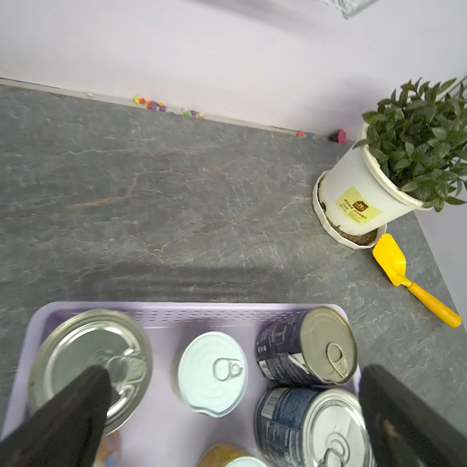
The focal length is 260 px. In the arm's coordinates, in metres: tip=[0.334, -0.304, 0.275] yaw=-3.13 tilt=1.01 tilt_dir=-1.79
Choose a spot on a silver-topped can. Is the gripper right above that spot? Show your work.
Silver-topped can: at (80, 348)
Spot straight below the gripper: (154, 381)
Error right in the picture ~ -0.072 m
Error up in the picture ~ 0.022 m
Picture right, in the arm's axes = (cos(yaw), sin(yaw)) = (cos(-3.13), sin(-3.13)) = (-1.000, -0.012)
Picture up, in the arm's axes = (-sin(yaw), cos(yaw)) = (0.012, -1.000)
Move = error right * picture right + error up * picture up = -0.072 * (-1.000, -0.012) + 0.022 * (0.012, -1.000) = (0.072, -0.021) m
New position = tip + move = (0.334, -0.304) + (0.072, -0.021) = (0.406, -0.325) m
Distance to move = sqrt(0.072**2 + (-0.021)**2) = 0.075 m
Lined up (within 0.02 m)? 0.075 >= 0.02, so no
